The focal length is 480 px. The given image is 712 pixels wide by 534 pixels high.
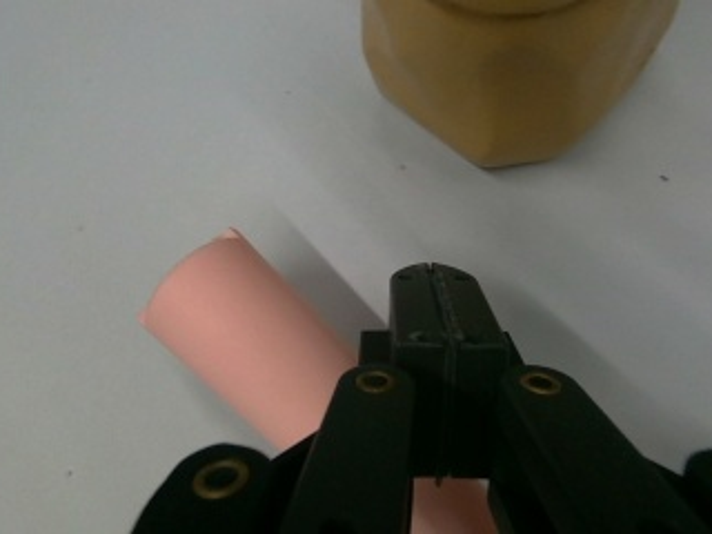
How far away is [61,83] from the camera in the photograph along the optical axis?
0.177m

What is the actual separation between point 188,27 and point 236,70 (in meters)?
0.029

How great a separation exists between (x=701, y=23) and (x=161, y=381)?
0.189 meters

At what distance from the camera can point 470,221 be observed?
0.134 m

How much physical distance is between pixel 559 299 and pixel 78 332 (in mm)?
137

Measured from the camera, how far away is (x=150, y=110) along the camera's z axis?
166mm

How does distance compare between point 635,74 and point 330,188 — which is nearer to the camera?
point 635,74

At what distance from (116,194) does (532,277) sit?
0.130 meters

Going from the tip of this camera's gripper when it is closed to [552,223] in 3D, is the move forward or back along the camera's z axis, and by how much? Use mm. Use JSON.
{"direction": "forward", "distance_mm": 18}

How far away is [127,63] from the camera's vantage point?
0.571 feet

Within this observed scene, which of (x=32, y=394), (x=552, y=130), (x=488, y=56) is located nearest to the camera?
(x=488, y=56)

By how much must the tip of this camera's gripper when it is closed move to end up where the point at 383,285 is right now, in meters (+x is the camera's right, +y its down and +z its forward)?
(-0.007, -0.003, 0.021)

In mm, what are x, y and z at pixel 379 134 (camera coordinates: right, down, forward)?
(7, -40, 147)

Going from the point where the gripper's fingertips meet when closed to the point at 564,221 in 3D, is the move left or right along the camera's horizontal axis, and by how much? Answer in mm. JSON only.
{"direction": "right", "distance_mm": 42}

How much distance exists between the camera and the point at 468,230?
13.3 centimetres

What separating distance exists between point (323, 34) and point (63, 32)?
0.333 feet

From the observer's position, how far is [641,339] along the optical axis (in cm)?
11.7

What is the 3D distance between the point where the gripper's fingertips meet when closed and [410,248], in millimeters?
27

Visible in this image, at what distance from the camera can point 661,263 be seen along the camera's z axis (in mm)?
121

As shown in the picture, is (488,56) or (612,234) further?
(612,234)

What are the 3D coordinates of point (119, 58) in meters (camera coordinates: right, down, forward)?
(-0.084, -0.074, 0.175)

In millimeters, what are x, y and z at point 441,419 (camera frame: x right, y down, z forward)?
(13, 23, 73)

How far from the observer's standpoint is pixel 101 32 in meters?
0.181

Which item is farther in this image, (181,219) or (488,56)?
(181,219)

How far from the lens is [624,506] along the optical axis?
0.146 feet

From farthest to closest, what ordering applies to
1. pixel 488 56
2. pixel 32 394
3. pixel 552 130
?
pixel 32 394
pixel 552 130
pixel 488 56
